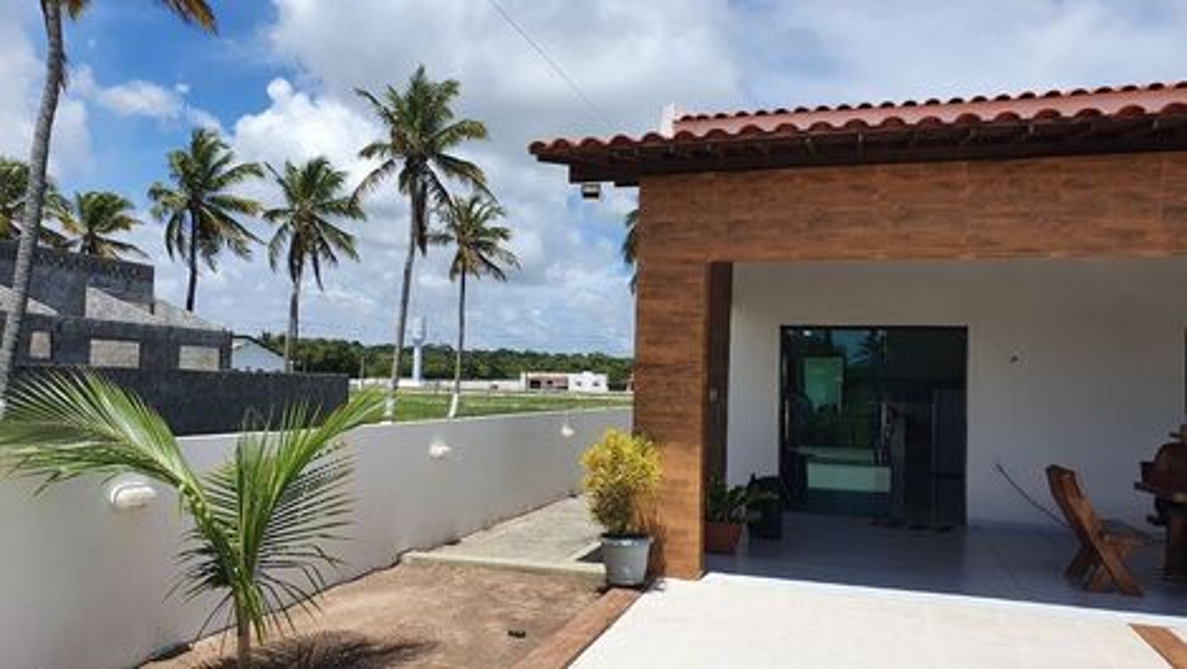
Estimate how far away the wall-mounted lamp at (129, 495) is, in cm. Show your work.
Edge pixels: (107, 497), (157, 491)
True size: about 28.6 cm
Size in the image = sqrt((157 - 107)^2 + (497 - 491)^2) = 50 px
Focal length: about 950 px
Depth = focal length * true size / size in the image = 950 * 28.6 / 50 = 543.4 cm
